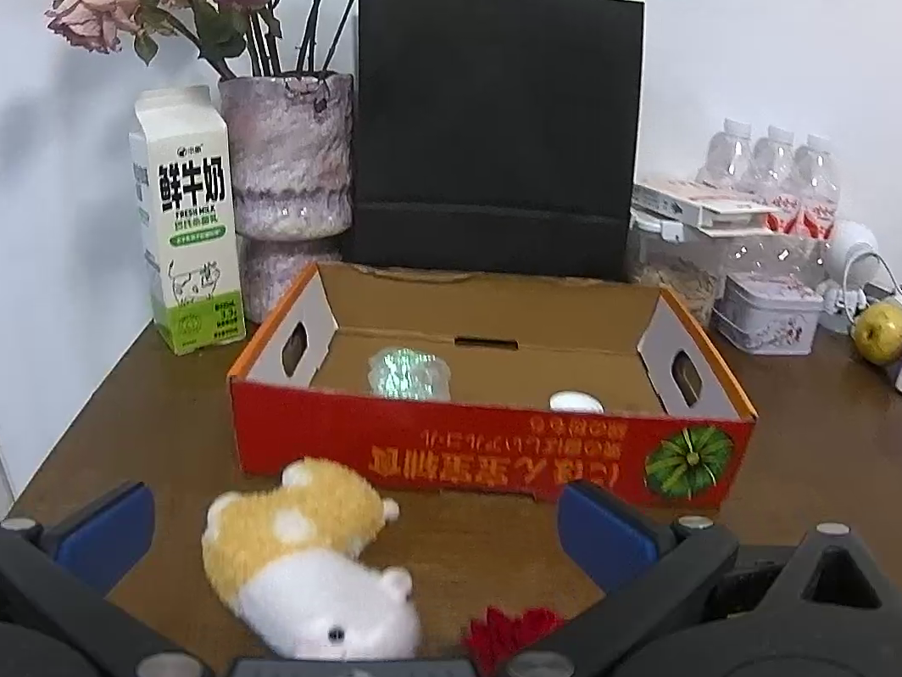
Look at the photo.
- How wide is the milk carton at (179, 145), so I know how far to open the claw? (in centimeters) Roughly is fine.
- Roughly 8cm
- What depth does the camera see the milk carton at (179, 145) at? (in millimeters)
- Roughly 492mm
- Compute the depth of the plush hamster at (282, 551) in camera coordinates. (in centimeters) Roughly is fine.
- Roughly 27cm
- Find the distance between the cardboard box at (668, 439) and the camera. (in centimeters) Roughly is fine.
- Roughly 34cm
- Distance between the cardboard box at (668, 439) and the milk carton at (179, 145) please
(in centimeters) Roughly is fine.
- Roughly 42cm
